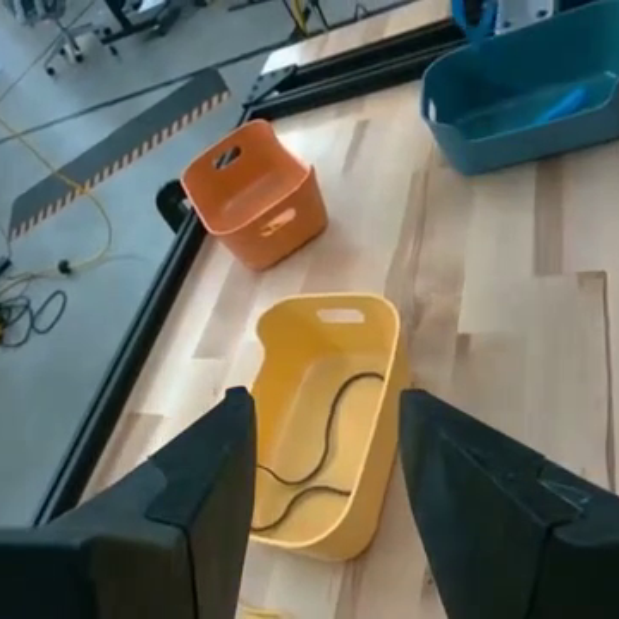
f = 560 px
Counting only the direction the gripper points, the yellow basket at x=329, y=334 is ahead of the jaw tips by 257 mm.
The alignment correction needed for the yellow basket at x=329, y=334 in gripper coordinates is 24 mm right and 87 mm down.
